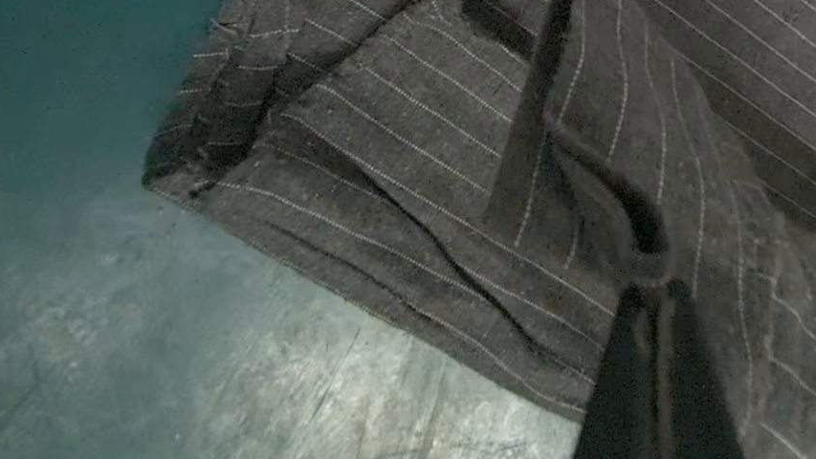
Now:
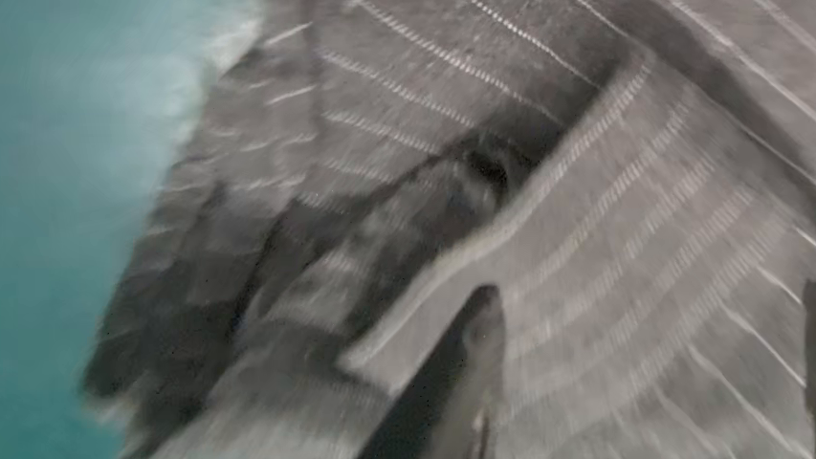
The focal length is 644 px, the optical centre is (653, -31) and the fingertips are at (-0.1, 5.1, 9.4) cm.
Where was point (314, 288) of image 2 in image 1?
[309, 100]
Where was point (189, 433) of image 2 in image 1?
[239, 170]
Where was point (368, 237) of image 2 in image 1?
[344, 75]
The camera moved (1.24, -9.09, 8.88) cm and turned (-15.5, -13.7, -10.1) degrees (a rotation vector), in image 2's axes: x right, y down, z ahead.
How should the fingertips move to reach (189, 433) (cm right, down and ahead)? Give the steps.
Same point in image 1: (239, 170)
Lens distortion: small
Corrected for the turn = (239, 170) rotated by (15.5, 13.7, 10.1) degrees = (429, -74)
Disparity in y = -74 - 433 = -507 px
Pixels from centre = -74 - (-31) = -43 px
Depth = (focal length * move down - pixels from centre * move ahead) / disparity = (644 * (-9.09) - (-43) * 8.88) / (-507) = (-5853.96 - (-381.84)) / (-507) = -5472.12 / (-507) = 10.8 cm
Right of the camera ≈ -7.8 cm
Down from the camera ≈ 7.3 cm
Offset = (right, down, depth) - fingertips = (-7.8, 7.3, 10.8) - (-0.1, 5.1, 9.4) = (-7.7, 2.2, 1.4) cm
Would closing now pinch that exact spot? no
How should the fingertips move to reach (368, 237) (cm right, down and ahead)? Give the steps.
Same point in image 1: (344, 75)
Lens distortion: small
Corrected for the turn = (344, 75) rotated by (15.5, 13.7, 10.1) degrees = (519, -140)
Disparity in y = -140 - 237 = -377 px
Pixels from centre = -140 - (-31) = -109 px
Depth = (focal length * move down - pixels from centre * move ahead) / disparity = (644 * (-9.09) - (-109) * 8.88) / (-377) = (-5853.96 - (-967.92)) / (-377) = -4886.04 / (-377) = 13.0 cm
Right of the camera ≈ -5.7 cm
Down from the camera ≈ 5.0 cm
Offset = (right, down, depth) - fingertips = (-5.7, 5.0, 13.0) - (-0.1, 5.1, 9.4) = (-5.6, -0.1, 3.6) cm
Would closing now pinch that exact spot? no
